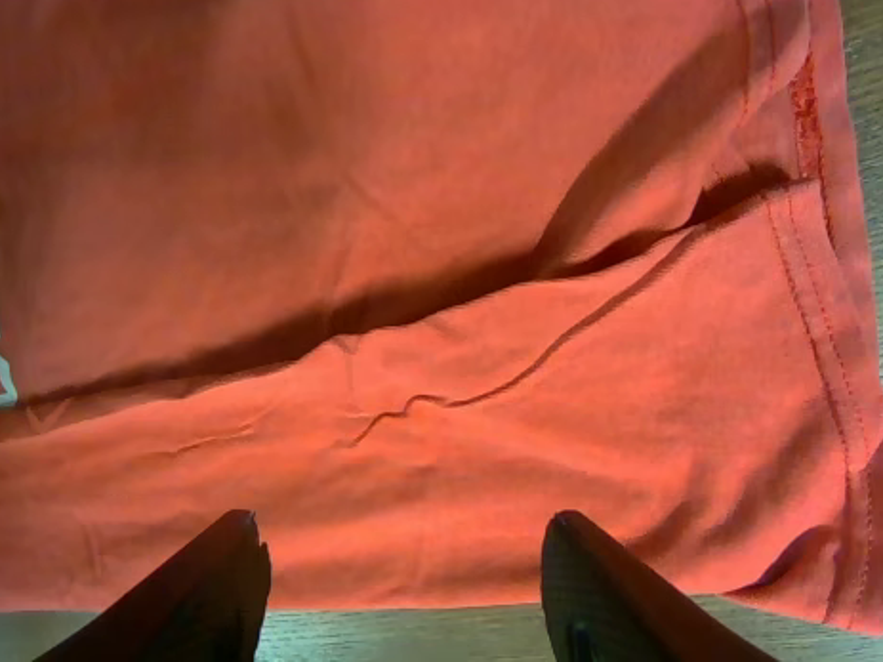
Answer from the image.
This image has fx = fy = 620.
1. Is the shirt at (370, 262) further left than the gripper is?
Yep.
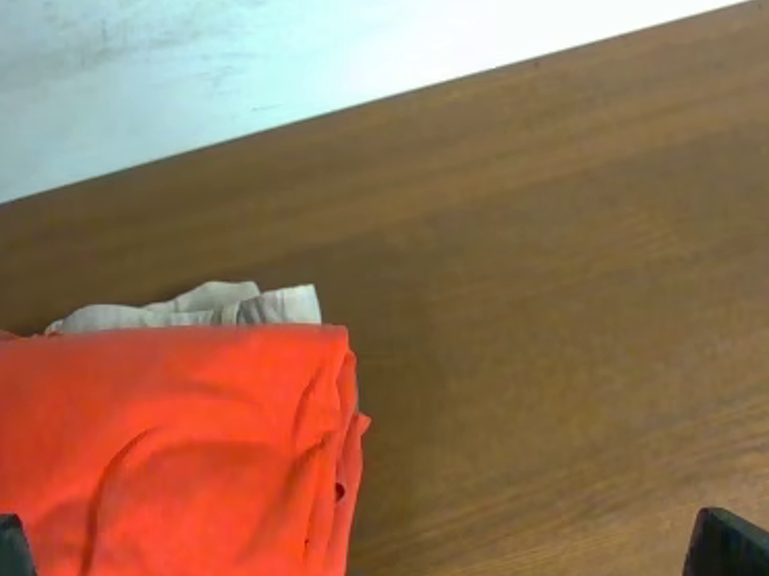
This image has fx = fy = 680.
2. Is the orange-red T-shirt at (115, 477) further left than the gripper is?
Yep.
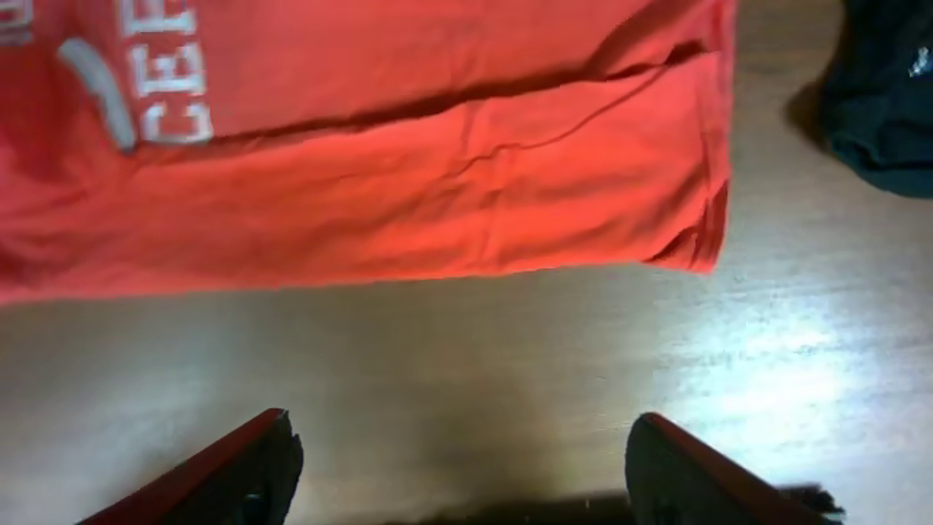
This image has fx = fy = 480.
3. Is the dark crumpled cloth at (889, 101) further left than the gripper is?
Nope.
